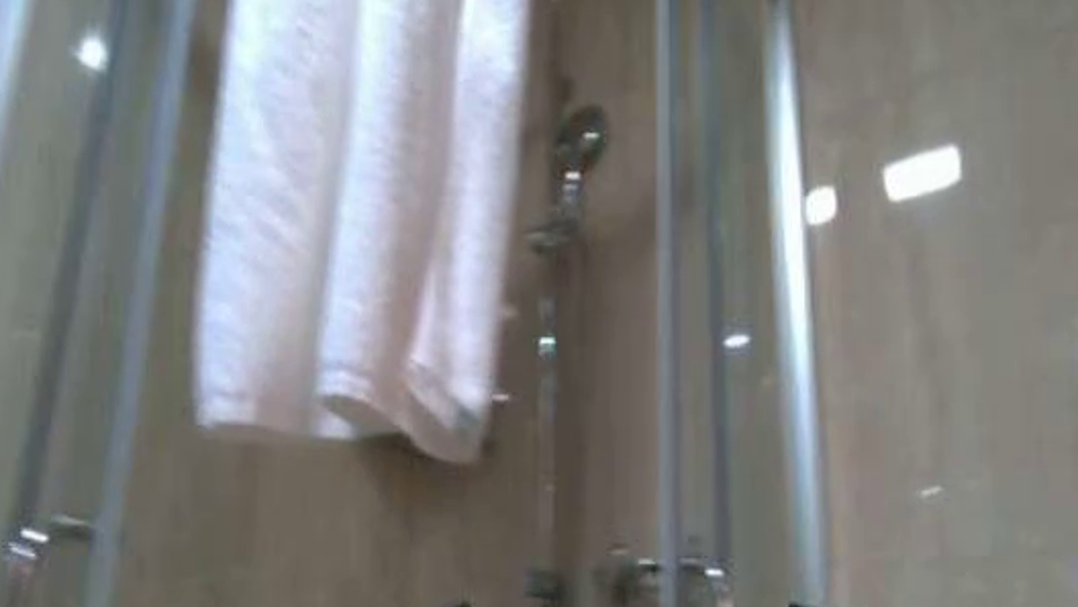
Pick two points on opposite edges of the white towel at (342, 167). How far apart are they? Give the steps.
Physical size ≈ 21.3 cm
Opposite edges: (216, 156), (515, 183)
Apparent size = √((515 - 216)² + (183 - 156)²) = 300 px
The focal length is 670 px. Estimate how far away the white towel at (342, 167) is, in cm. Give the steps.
Distance = focal length × physical size / apparent size = 670 × 21.3 / 300 = 47.6 cm
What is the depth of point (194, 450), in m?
1.038
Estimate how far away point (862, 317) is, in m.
1.031
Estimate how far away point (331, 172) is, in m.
0.476
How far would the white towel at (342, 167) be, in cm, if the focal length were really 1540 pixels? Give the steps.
Distance = focal length × physical size / apparent size = 1540 × 21.3 / 300 = 109.3 cm
